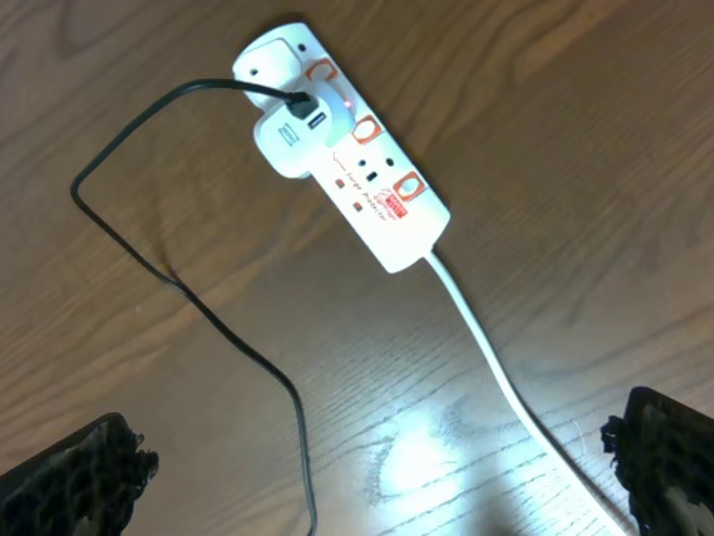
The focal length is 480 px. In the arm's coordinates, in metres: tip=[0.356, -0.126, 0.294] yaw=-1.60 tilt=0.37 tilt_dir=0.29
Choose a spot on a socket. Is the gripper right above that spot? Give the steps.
Socket: pixel (372, 180)
Where the gripper would land: (409, 281)
Offset right in the image ~ -0.028 m
Offset up in the image ~ 0.078 m
Image right, in the arm's axes = (cos(yaw), sin(yaw)) = (cos(-1.60), sin(-1.60)) = (-0.029, -1.000)
Image up, in the arm's axes = (-sin(yaw), cos(yaw)) = (1.000, -0.029)
Move = offset right * image right + offset up * image up = -0.028 * (-0.029, -1.000) + 0.078 * (1.000, -0.029) = (0.079, 0.026) m
Goal = tip + move = (0.356, -0.126) + (0.079, 0.026) = (0.435, -0.100) m
Distance to move = sqrt(0.079**2 + 0.026**2) = 0.083 m
Lined up (within 0.02 m)? 0.083 >= 0.02, so no
